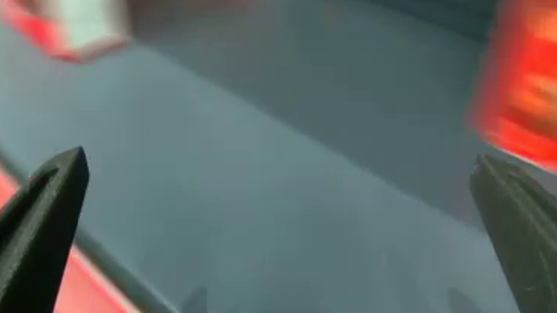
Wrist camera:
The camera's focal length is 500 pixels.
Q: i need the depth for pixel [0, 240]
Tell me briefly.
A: The picture puts pixel [0, 240] at a depth of 87 mm.
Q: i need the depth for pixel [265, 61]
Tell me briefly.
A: The picture puts pixel [265, 61] at a depth of 319 mm.
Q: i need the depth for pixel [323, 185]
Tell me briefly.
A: The picture puts pixel [323, 185] at a depth of 236 mm.
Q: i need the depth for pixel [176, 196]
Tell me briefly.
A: The picture puts pixel [176, 196] at a depth of 229 mm.
